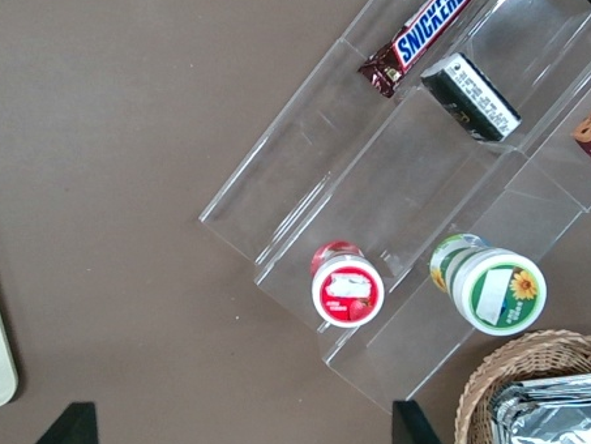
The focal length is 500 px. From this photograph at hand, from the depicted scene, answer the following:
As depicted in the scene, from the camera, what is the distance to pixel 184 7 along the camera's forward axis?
0.516 metres

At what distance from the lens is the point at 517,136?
40.5 cm

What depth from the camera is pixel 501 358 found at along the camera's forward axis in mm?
542

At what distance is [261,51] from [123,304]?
1.043ft

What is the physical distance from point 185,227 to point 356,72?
9.70 inches

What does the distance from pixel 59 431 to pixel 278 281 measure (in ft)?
1.464

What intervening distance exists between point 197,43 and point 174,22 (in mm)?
32

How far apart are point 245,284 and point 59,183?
23.3cm

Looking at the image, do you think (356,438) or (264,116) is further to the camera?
(356,438)

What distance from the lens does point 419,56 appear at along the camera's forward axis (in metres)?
0.482

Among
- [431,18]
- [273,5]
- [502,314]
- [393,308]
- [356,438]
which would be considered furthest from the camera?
[356,438]

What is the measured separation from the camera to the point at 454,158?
53.7 centimetres

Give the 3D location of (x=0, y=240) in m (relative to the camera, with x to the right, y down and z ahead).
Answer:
(-0.332, 0.021, 0.551)

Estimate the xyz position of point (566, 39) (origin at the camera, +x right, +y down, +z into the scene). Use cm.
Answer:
(26.1, -17.5, 49.2)

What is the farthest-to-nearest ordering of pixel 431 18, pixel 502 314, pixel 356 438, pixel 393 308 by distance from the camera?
1. pixel 356 438
2. pixel 393 308
3. pixel 431 18
4. pixel 502 314

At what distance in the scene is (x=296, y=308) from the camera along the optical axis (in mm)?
566

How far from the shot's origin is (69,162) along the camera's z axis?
1.768 feet

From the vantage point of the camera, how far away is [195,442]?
23.25 inches

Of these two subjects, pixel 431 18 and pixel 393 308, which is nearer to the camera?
pixel 431 18

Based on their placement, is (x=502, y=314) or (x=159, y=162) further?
(x=159, y=162)

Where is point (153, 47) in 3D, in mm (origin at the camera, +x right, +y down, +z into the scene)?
(-149, -182, 522)

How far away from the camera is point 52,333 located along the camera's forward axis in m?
0.569

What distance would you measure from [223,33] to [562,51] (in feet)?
1.103
